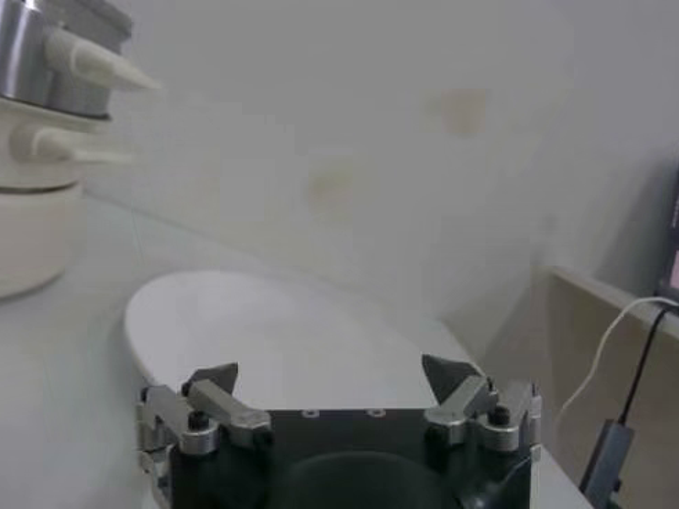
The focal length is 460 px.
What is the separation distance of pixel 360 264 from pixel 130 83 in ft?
1.626

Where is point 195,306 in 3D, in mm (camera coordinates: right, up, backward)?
(-137, -49, -424)

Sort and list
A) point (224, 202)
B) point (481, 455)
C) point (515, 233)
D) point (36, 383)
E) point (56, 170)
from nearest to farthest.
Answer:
point (481, 455)
point (36, 383)
point (56, 170)
point (224, 202)
point (515, 233)

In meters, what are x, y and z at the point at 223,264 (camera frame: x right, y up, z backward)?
(-0.158, -0.014, -0.607)

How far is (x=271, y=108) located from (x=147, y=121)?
187mm

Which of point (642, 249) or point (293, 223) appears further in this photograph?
point (642, 249)

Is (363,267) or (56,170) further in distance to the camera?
(363,267)

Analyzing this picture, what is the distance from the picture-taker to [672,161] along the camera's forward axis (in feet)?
2.558

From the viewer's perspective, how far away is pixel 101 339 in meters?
0.333

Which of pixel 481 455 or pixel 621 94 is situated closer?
pixel 481 455

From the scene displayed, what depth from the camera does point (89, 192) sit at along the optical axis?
66.8 cm

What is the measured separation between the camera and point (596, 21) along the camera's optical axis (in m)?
0.713

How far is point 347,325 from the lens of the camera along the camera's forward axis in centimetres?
51.7

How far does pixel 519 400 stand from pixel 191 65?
658 millimetres

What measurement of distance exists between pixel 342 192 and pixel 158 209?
0.944 feet

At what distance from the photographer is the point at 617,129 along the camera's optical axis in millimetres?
756

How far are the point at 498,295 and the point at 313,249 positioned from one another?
33.0 cm

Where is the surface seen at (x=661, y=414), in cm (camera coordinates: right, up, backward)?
(59.3, -29.5, -86.6)

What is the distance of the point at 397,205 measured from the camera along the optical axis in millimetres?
741

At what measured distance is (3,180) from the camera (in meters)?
0.284

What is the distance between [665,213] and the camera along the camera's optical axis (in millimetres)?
801

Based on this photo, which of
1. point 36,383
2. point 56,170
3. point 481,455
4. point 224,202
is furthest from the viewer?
point 224,202

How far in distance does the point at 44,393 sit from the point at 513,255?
0.709 m
